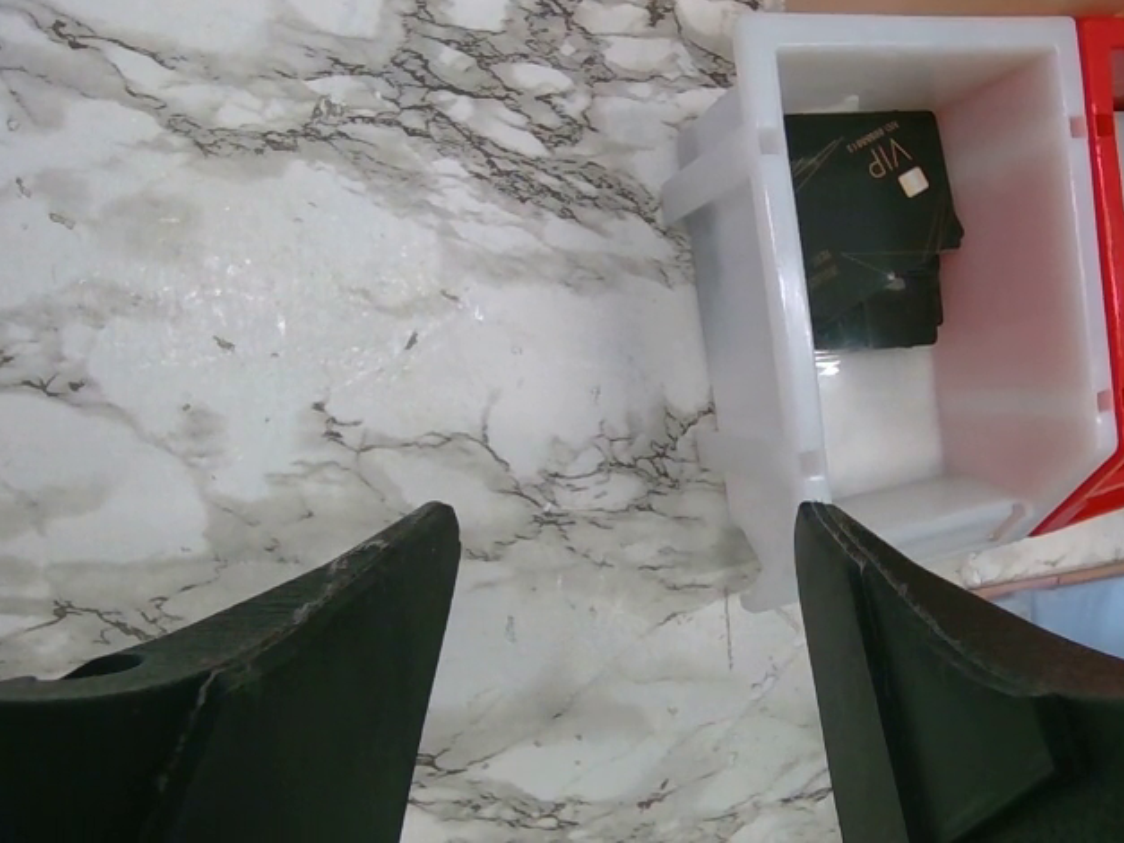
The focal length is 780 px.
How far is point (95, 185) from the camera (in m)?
0.225
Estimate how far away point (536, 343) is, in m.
0.270
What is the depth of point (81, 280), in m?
0.225
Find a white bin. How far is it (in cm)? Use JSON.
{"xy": [947, 449], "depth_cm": 31.9}
